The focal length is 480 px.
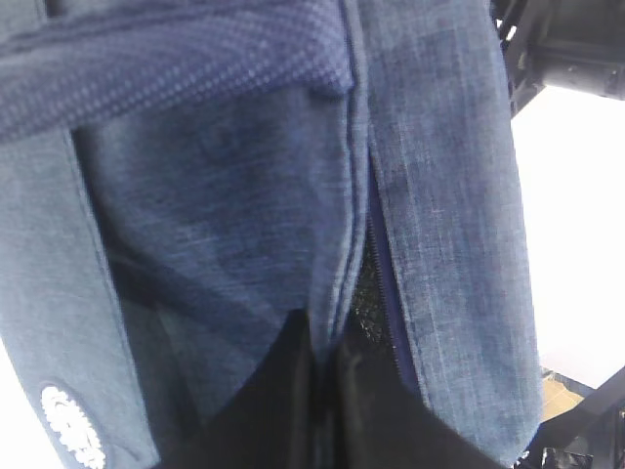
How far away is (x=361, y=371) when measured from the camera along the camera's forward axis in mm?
87

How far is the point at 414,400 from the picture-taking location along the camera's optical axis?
0.079 metres

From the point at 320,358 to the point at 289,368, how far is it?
1.1cm

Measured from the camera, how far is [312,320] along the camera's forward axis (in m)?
0.108

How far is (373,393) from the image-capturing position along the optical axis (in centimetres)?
8.0

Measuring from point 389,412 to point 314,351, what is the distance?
0.025 m

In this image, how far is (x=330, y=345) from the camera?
0.098 meters

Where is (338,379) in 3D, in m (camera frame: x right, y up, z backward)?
(0.005, -0.029, -0.088)

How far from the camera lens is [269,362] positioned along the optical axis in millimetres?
91

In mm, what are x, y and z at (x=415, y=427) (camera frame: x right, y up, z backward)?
(15, -31, -71)

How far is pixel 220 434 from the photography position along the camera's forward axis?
0.225 feet

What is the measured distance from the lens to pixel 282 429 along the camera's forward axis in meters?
0.070

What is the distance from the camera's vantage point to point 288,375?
86 mm

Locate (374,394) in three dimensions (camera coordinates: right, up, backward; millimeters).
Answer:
(10, -29, -80)
